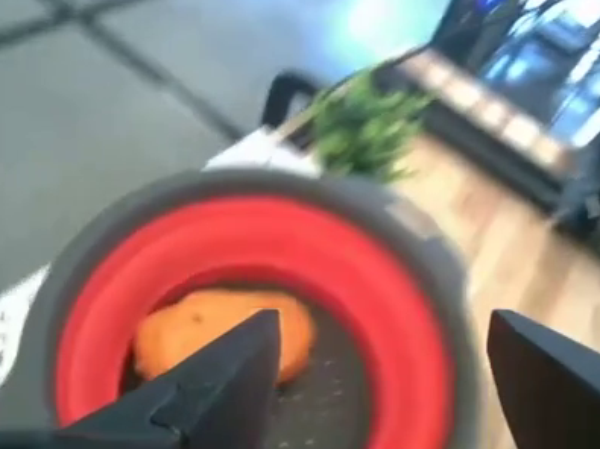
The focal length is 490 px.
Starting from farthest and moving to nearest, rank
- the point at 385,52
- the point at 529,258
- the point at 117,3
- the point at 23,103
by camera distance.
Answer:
the point at 385,52, the point at 117,3, the point at 23,103, the point at 529,258

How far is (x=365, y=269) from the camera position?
0.28 metres

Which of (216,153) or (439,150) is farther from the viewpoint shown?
(216,153)

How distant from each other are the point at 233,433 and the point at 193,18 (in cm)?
233.7

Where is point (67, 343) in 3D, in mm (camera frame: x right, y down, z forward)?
(-98, 51, 216)

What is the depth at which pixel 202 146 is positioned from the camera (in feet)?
5.69

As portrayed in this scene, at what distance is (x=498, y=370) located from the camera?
95 millimetres

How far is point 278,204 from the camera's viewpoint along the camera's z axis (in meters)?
0.29

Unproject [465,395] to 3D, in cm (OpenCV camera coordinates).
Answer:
(7.9, 8.1, 22.3)

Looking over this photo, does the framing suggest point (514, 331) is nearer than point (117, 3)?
Yes

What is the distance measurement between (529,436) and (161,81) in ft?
6.47

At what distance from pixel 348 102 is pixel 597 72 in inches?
112.67

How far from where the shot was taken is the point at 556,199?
0.65m

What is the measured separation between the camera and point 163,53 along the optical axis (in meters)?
1.99

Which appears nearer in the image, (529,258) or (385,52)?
(529,258)

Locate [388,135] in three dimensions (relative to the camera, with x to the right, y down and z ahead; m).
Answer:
(0.084, -0.083, 0.461)

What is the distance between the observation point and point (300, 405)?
0.874 ft

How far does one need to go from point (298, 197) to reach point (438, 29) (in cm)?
247.9

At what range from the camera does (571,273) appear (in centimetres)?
60.0

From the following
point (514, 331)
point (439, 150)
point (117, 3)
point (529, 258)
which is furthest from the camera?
point (117, 3)

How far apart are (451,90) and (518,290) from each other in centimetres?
37.1

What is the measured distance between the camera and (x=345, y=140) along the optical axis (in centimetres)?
45.9

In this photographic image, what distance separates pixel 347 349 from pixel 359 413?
0.04 metres
